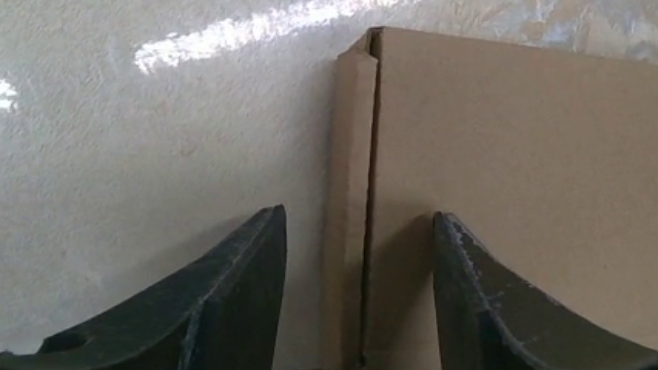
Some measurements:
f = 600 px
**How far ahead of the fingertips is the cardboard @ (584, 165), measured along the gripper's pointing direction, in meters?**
Approximately 0.023 m

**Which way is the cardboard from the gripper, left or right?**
Right

